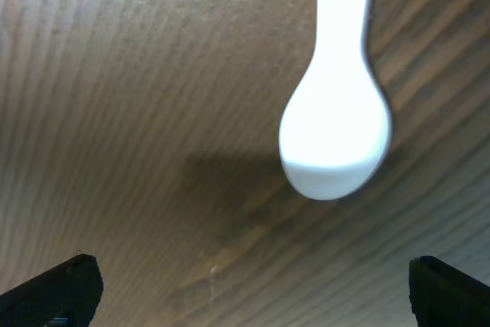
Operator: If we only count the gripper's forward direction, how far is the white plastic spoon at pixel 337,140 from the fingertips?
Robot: approximately 3.3 cm
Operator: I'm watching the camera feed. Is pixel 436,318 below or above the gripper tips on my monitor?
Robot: below
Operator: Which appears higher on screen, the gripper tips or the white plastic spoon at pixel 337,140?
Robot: the white plastic spoon at pixel 337,140
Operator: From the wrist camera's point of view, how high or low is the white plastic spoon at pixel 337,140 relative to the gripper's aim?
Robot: up by 2.8 cm
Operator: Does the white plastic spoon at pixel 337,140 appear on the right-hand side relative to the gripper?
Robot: yes
